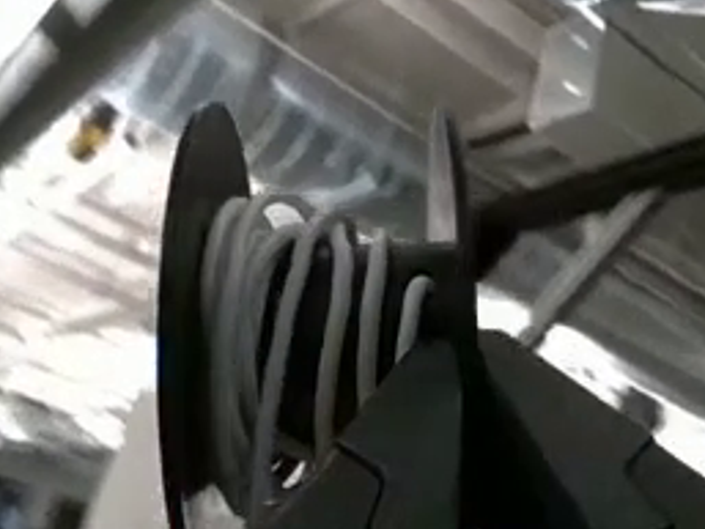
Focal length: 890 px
Along the viewing direction, how far away is the small black spool located at column 308, row 338?
0.4ft.

What's the depth to the spot at column 560, row 297?
2.4ft.

Who's farther from the camera here, the spot at column 176, row 108 or the spot at column 569, row 311?
The spot at column 176, row 108.

Which is nearer to us in this shot, the spot at column 86, row 53 or the spot at column 278, row 20?
The spot at column 86, row 53.

Are the camera and the spot at column 78, row 28 more than 4ft apart? Write 1 for yes and 0 for no.
1

Are the camera and the spot at column 689, row 223 more than 20ft apart? Write 1 for yes and 0 for no.
0

